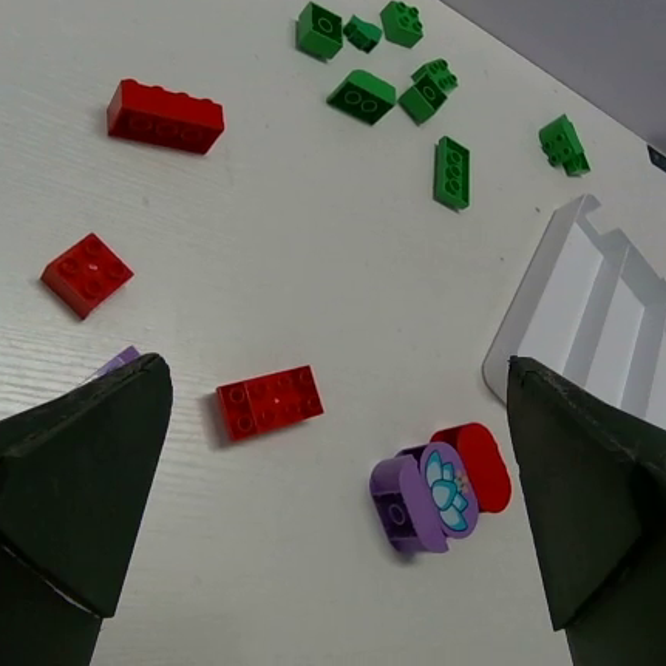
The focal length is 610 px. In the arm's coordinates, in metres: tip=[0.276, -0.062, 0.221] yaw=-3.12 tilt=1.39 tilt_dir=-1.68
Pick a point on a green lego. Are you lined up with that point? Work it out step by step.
Green lego: at (363, 95)
Spot straight below the gripper: (95, 484)
Error right in the image ≈ 0.136 m
Error up in the image ≈ 0.311 m
Image right, in the arm's axes = (cos(yaw), sin(yaw)) = (cos(-3.12), sin(-3.12)) = (-1.000, -0.022)
Image up, in the arm's axes = (-sin(yaw), cos(yaw)) = (0.022, -1.000)
Move = error right * image right + error up * image up = 0.136 * (-1.000, -0.022) + 0.311 * (0.022, -1.000) = (-0.129, -0.314) m
New position = tip + move = (0.276, -0.062) + (-0.129, -0.314) = (0.147, -0.376) m
Distance to move = sqrt((-0.129)^2 + (-0.314)^2) = 0.339 m
Lined up (within 0.02 m)? 0.339 >= 0.02, so no
